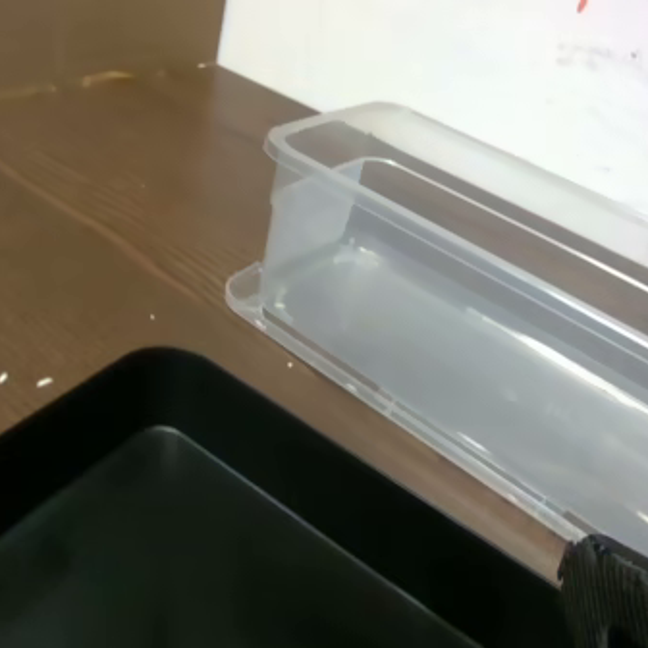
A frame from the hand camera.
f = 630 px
Input: Would the gripper still be short of the black tray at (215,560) after advancing 200 millimeters in the direction it points? (yes/no)
Output: no
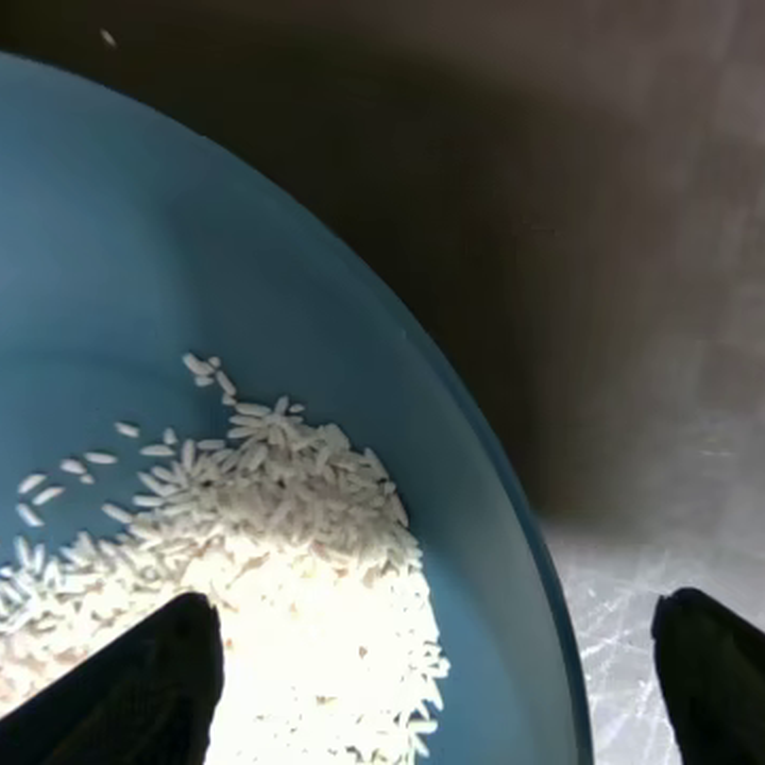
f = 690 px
Input: Would the gripper still be short of the pale blue-grey rounded dish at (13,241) after advancing 20 millimeters in the direction it points? (yes/no)
Output: yes
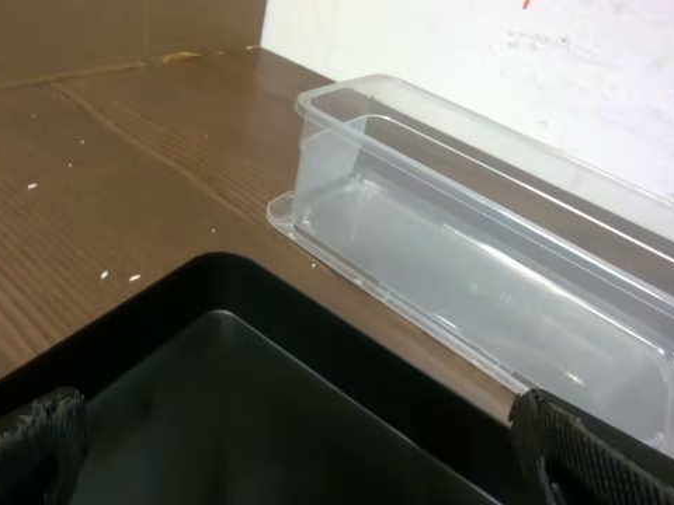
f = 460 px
Input: Would the gripper still be short of the black tray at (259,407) after advancing 80 millimeters in the direction it points? (yes/no)
Output: yes
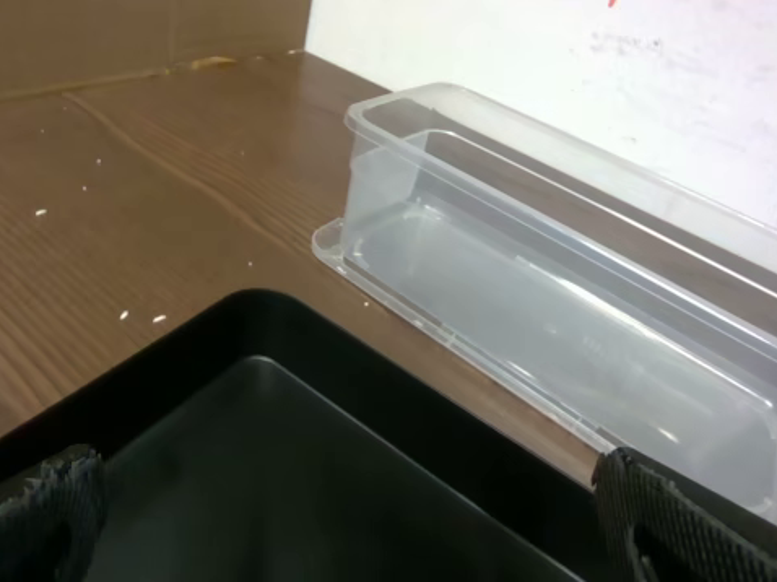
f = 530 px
Input: Would the gripper still be short of the black tray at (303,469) after advancing 60 millimeters in the direction it points? (yes/no)
Output: yes
